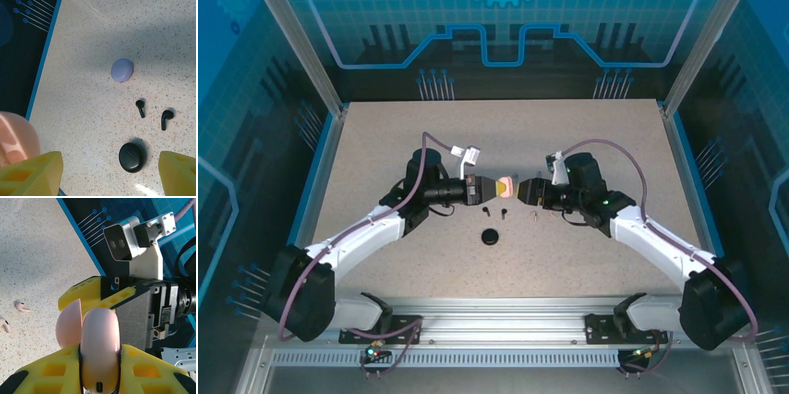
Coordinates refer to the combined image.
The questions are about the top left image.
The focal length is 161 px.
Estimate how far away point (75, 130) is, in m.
0.409
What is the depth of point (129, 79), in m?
0.320
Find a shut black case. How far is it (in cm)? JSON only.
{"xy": [132, 157], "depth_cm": 25.7}
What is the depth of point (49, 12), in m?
0.698
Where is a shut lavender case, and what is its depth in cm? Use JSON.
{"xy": [122, 70], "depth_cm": 31.2}
